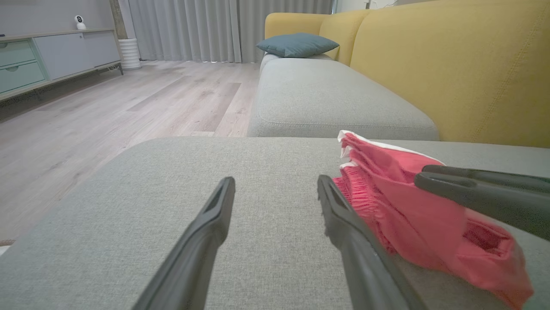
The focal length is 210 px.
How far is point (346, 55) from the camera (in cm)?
151.6
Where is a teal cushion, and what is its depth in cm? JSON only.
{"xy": [298, 45], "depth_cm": 148.6}
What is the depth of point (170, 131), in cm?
125.0
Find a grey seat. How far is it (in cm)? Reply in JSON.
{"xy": [318, 99], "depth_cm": 65.1}
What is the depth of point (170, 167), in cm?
31.9
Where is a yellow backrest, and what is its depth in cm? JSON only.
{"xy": [455, 53], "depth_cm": 59.2}
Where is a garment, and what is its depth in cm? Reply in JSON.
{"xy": [444, 237], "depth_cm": 14.8}
